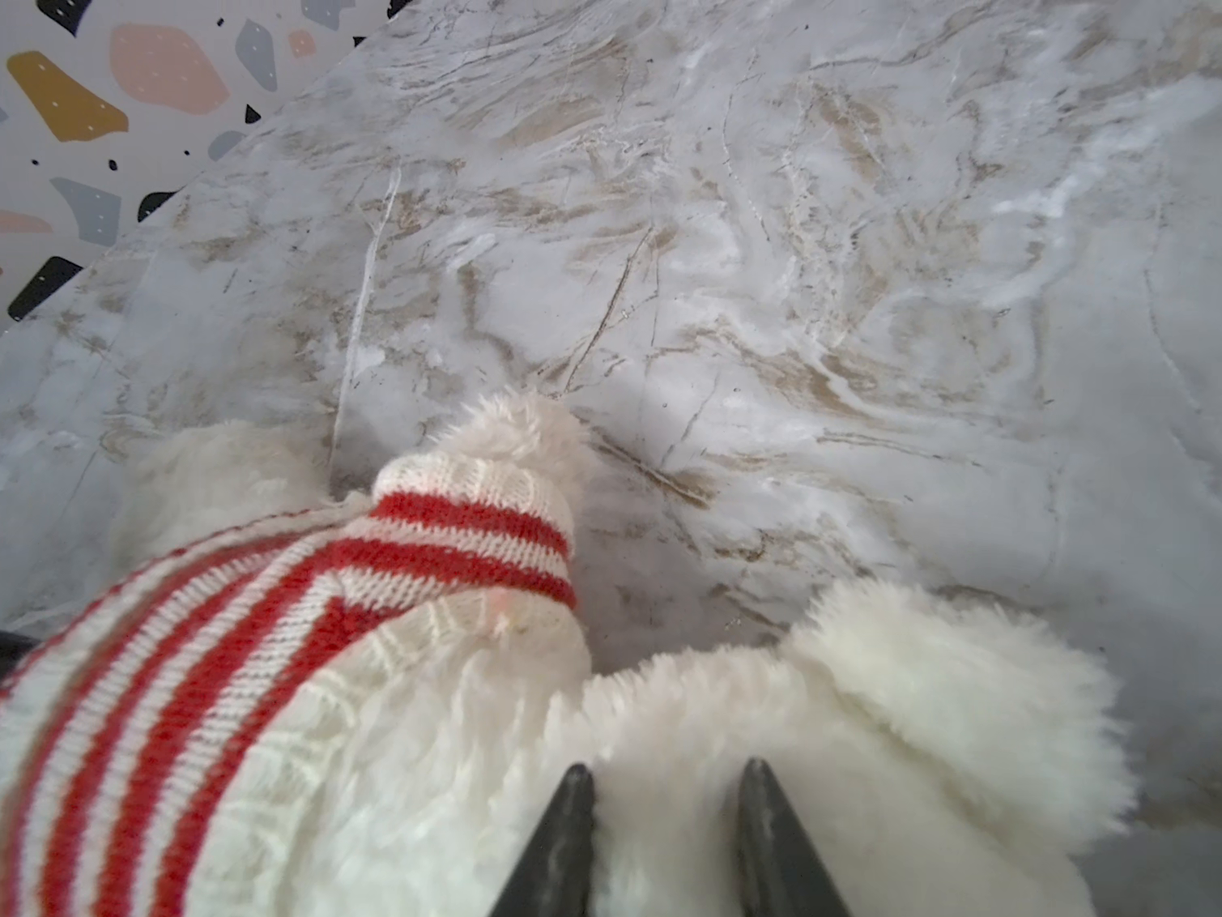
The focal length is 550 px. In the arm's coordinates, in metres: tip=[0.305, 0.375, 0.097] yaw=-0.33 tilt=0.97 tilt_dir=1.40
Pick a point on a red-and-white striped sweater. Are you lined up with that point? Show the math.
Red-and-white striped sweater: pixel (154, 737)
Spot straight below the gripper: (661, 791)
Gap right in the picture ≈ -0.098 m
Gap up in the picture ≈ 0.009 m
Picture right, in the arm's axes = (cos(yaw), sin(yaw)) = (cos(-0.33), sin(-0.33)) = (0.946, -0.324)
Picture up, in the arm's axes = (-sin(yaw), cos(yaw)) = (0.324, 0.946)
Move = gap right · picture right + gap up · picture up = -0.098 · (0.946, -0.324) + 0.009 · (0.324, 0.946) = (-0.090, 0.040) m
New position = tip + move = (0.305, 0.375) + (-0.090, 0.040) = (0.215, 0.415) m
Length of the move = √((-0.090)² + 0.040²) = 0.098 m
Lined up (within 0.02 m)? 0.098 ≥ 0.02, so no
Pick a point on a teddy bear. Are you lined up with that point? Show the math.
Teddy bear: pixel (261, 771)
Spot straight below the gripper: (661, 791)
Gap right in the picture ≈ -0.070 m
Gap up in the picture ≈ 0.004 m
Picture right, in the arm's axes = (cos(yaw), sin(yaw)) = (cos(-0.33), sin(-0.33)) = (0.946, -0.324)
Picture up, in the arm's axes = (-sin(yaw), cos(yaw)) = (0.324, 0.946)
Move = gap right · picture right + gap up · picture up = -0.070 · (0.946, -0.324) + 0.004 · (0.324, 0.946) = (-0.065, 0.026) m
New position = tip + move = (0.305, 0.375) + (-0.065, 0.026) = (0.240, 0.401) m
Length of the move = √((-0.065)² + 0.026²) = 0.070 m
Lined up (within 0.02 m)? 0.070 ≥ 0.02, so no
